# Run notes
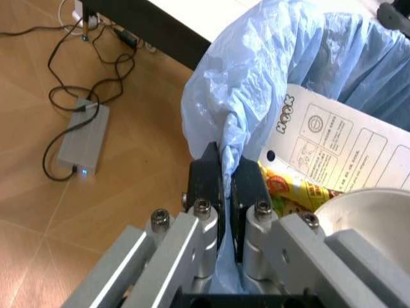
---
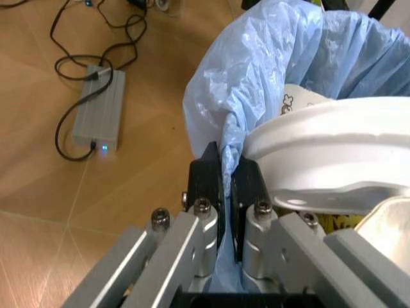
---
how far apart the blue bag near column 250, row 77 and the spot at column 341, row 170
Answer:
1.9 inches
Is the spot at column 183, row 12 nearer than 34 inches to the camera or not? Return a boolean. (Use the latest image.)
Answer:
false
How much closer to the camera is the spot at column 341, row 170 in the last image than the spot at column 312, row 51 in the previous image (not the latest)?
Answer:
2.3 inches
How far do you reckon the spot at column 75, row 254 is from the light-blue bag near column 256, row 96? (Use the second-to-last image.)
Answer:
33.6 inches
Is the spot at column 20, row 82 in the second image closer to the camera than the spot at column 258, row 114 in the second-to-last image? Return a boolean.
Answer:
false
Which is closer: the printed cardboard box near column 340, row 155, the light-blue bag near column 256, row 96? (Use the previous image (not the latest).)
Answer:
the light-blue bag
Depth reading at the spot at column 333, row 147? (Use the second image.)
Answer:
3.2 inches
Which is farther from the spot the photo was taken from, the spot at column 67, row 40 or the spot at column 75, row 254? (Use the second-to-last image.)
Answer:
the spot at column 67, row 40
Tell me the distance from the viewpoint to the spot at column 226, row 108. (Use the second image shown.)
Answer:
3.8 inches
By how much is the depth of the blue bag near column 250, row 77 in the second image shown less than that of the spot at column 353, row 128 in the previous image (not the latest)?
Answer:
2.0 inches
